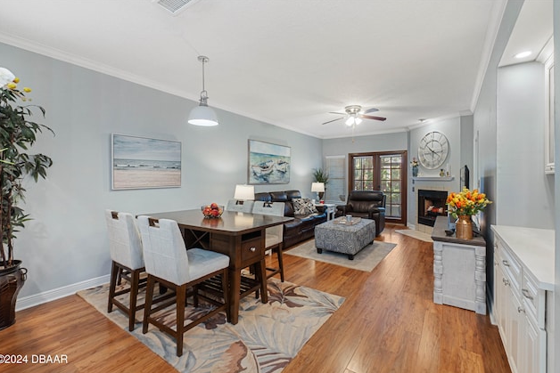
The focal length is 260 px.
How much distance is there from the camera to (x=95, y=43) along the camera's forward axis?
2.59 meters

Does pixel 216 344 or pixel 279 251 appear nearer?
pixel 216 344

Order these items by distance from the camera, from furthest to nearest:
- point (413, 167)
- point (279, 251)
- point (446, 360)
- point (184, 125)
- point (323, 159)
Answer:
1. point (323, 159)
2. point (413, 167)
3. point (184, 125)
4. point (279, 251)
5. point (446, 360)

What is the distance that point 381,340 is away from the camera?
6.79ft

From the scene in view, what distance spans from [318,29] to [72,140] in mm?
2859

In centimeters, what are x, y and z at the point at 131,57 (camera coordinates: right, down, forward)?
(-166, -145, 289)

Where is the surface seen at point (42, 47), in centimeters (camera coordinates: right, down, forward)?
(-243, -142, 264)

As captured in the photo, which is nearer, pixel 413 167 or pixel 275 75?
pixel 275 75

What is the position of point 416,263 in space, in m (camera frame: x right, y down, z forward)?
(2.10, 1.18, 3.95)

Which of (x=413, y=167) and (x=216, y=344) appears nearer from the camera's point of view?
(x=216, y=344)

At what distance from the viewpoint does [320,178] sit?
7675 mm

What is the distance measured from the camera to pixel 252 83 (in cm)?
365

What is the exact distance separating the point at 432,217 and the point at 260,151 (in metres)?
4.23

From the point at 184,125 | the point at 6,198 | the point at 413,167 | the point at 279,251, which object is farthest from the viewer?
the point at 413,167

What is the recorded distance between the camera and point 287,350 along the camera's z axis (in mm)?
1959

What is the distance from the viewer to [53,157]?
273 centimetres

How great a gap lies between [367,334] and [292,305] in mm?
763

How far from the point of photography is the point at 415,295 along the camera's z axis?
2.84 meters

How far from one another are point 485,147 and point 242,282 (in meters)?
3.13

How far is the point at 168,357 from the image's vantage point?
187cm

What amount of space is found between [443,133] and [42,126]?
688 centimetres

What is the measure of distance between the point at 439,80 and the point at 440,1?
1.87m

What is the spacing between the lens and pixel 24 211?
2.55m
